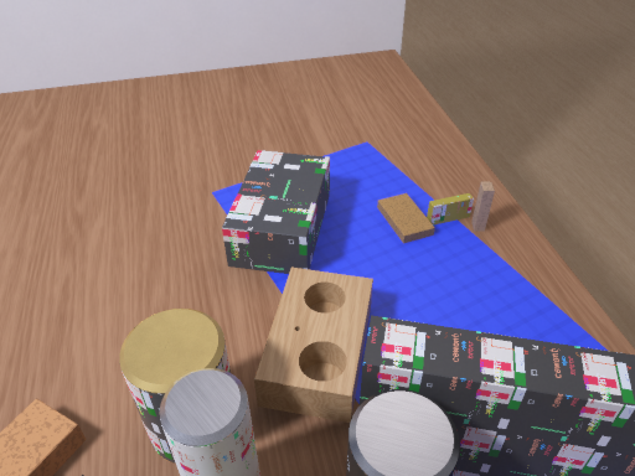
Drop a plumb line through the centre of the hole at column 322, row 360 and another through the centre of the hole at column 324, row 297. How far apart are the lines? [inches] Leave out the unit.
2.8
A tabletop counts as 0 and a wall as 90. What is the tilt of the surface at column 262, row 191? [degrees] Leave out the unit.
0
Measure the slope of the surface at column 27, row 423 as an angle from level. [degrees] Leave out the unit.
0
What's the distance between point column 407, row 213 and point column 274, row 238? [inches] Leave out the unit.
6.8
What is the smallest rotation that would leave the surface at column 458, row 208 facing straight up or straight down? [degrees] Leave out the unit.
89
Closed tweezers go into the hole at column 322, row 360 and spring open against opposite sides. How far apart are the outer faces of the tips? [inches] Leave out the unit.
1.6
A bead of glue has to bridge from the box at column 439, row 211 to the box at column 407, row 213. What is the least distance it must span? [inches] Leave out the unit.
0.2
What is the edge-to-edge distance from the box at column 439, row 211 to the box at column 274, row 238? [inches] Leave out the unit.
4.7
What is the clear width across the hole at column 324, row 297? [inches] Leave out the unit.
1.5
